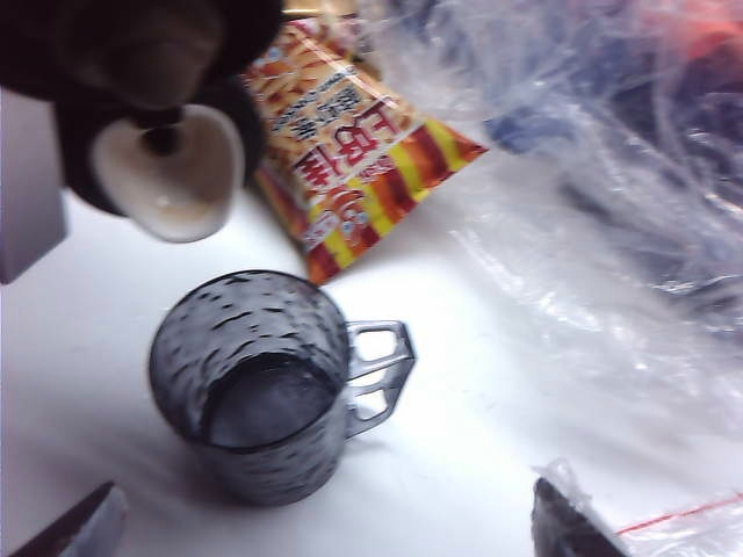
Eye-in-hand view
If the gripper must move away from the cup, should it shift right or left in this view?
right
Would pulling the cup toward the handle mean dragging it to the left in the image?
no
